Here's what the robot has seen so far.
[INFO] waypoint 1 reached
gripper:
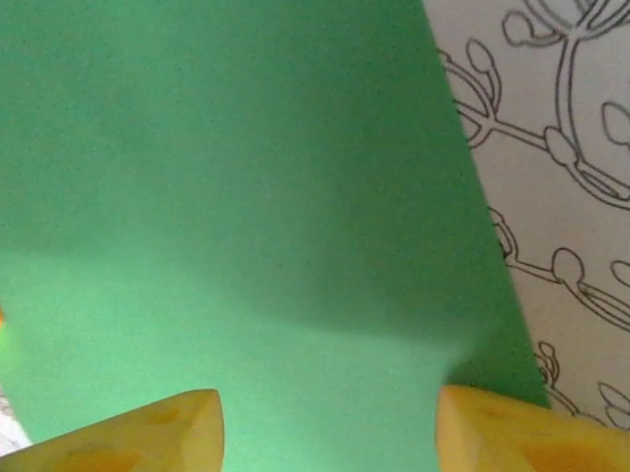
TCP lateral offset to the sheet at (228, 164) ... Left by 1.9 cm.
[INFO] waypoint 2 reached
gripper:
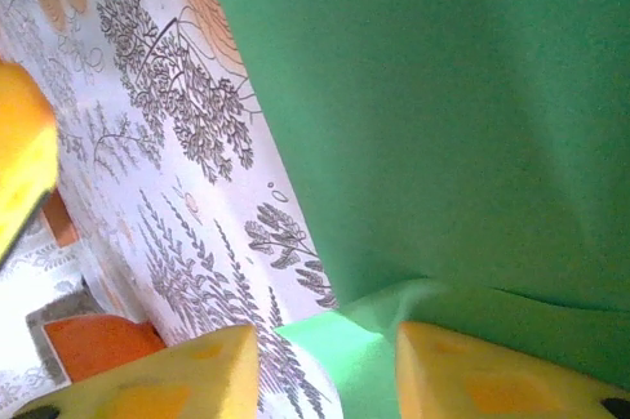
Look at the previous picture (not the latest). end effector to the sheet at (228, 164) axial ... 2.3 cm.
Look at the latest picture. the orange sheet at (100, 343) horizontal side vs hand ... Left.
